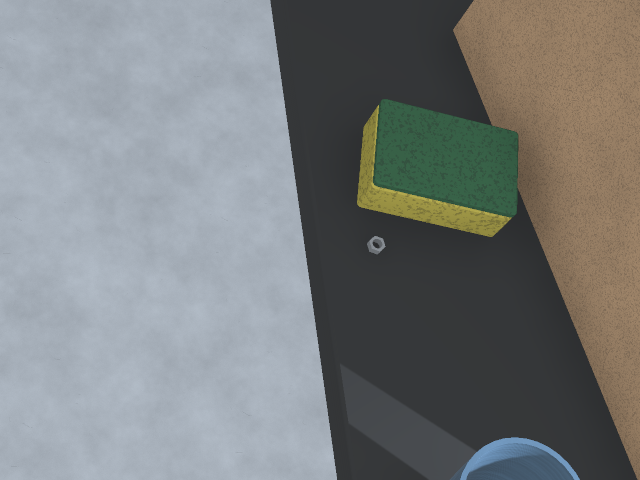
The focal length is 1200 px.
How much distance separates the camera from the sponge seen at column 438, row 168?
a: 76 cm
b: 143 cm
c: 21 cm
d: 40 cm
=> a
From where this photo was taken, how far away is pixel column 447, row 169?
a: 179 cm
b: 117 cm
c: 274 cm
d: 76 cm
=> d
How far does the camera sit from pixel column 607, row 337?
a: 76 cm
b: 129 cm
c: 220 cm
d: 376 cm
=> a
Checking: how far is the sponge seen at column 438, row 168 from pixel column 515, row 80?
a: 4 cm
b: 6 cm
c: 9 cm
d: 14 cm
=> c
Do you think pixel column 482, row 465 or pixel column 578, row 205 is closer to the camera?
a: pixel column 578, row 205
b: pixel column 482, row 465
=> b
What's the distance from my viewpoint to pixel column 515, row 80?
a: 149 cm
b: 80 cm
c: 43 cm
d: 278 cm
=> b
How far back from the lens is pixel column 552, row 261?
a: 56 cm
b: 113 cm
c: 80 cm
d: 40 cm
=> c
